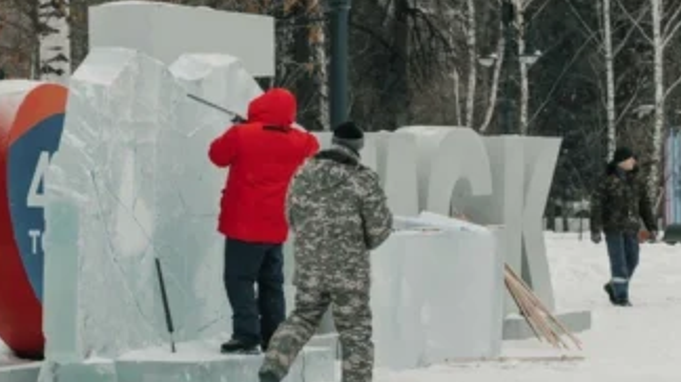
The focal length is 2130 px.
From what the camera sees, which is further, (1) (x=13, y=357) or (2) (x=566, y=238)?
(2) (x=566, y=238)

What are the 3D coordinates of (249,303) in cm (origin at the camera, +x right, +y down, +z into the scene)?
(-59, 73, 1375)

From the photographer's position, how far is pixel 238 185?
44.7ft

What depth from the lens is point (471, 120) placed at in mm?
56248

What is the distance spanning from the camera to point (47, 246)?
13.5m

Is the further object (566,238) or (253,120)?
(566,238)

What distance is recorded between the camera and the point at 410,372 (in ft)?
51.6

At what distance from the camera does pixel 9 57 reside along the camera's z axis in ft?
89.8

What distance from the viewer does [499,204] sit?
67.8 ft

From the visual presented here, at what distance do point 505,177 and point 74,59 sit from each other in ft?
34.4

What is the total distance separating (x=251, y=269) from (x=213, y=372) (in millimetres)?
719

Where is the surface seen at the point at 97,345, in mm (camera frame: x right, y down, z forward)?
(-1544, 983, 13503)

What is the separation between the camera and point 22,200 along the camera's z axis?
48.7ft

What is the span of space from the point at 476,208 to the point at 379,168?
2435 millimetres

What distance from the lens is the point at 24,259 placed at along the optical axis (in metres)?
14.9

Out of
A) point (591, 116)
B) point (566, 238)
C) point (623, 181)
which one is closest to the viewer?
point (623, 181)

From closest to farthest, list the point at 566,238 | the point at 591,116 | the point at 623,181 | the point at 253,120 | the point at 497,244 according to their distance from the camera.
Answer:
the point at 253,120, the point at 497,244, the point at 623,181, the point at 566,238, the point at 591,116

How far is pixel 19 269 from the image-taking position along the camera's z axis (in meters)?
14.8

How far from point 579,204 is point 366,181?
5989 cm

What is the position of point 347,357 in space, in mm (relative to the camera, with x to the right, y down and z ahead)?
(44, 1013, 12941)

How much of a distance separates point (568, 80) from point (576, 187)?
3678 mm

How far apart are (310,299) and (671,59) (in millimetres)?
52419
